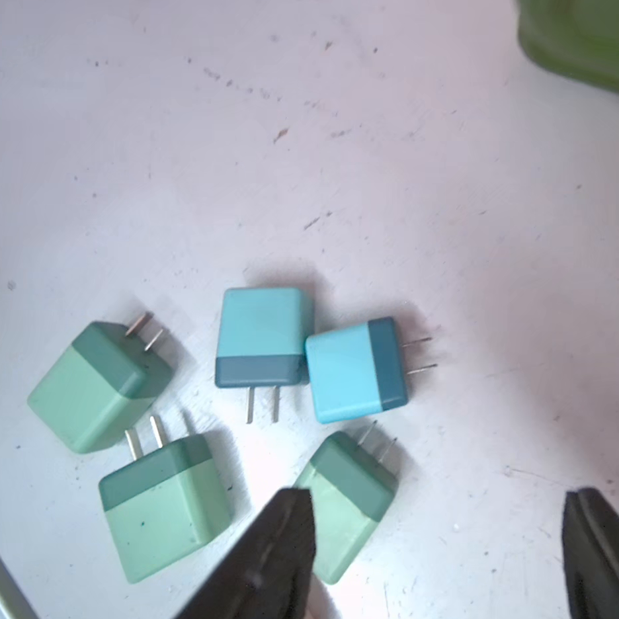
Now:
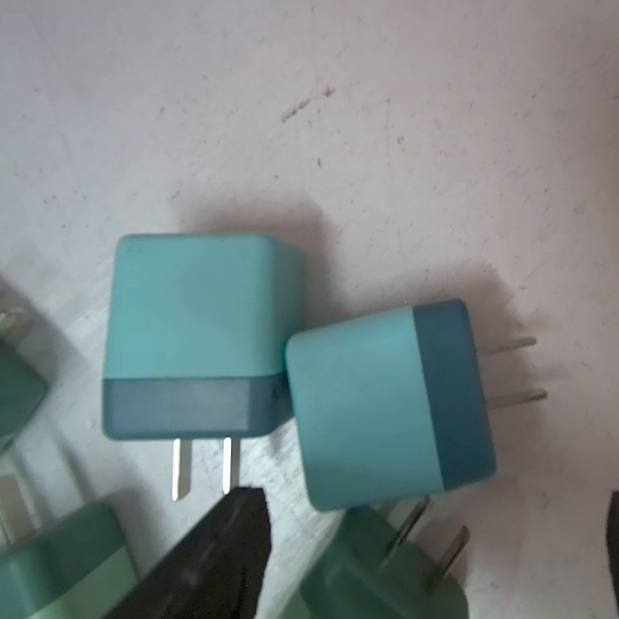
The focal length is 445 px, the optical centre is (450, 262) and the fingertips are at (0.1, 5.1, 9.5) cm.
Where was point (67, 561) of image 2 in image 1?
[191, 451]
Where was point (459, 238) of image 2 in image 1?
[397, 288]
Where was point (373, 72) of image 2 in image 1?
[353, 203]
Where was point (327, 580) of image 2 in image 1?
[323, 457]
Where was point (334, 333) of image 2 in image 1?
[329, 336]
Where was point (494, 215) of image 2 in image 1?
[416, 276]
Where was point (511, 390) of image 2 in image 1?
[418, 363]
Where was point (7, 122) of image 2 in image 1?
[157, 232]
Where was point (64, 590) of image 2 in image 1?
[191, 464]
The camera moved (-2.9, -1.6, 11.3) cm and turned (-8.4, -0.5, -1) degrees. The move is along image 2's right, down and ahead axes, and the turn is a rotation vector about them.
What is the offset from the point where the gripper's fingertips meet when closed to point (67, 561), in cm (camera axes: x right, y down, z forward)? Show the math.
Same point in image 1: (191, 451)
Lens distortion: small
With the camera's turn undone = (191, 451) rotated by (8.4, 0.5, 1) degrees = (206, 373)
Disparity in y = 373 - 561 = -188 px
Pixels from centre = 373 - 262 = 111 px
Depth = (focal length * move down - pixels from centre * move ahead) / disparity = (445 * (-1.6) - 111 * 11.3) / (-188) = (-712 - 1254.3) / (-188) = -1966.3 / (-188) = 10.5 cm
Right of the camera ~ -9.1 cm
Down from the camera ~ 6.6 cm
Offset = (right, down, depth) - fingertips = (-9.1, 6.6, 10.5) - (0.1, 5.1, 9.5) = (-9.2, 1.5, 1.0) cm
Between the fingers? no
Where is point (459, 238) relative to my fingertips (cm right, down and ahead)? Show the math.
Same point in image 1: (397, 288)
Lens distortion: small
With the camera's turn undone = (397, 288) rotated by (8.4, 0.5, 1) degrees = (401, 222)
Disparity in x = 401 - 459 = -58 px
Pixels from centre = 401 - 450 = -49 px
Depth = (focal length * move right - pixels from centre * move ahead) / disparity = (445 * (-2.9) - (-49) * 11.3) / (-58) = (-1290.5 - (-553.7)) / (-58) = -736.8 / (-58) = 12.7 cm
Right of the camera = (x - centre x) * depth / focal length = (459 - 450) * 12.7 / 445 = 0.3 cm
Down from the camera = (y - centre y) * depth / focal length = (238 - 262) * 12.7 / 445 = -0.7 cm
Offset = (right, down, depth) - fingertips = (0.3, -0.7, 12.7) - (0.1, 5.1, 9.5) = (0.2, -5.8, 3.2) cm
Between the fingers? no
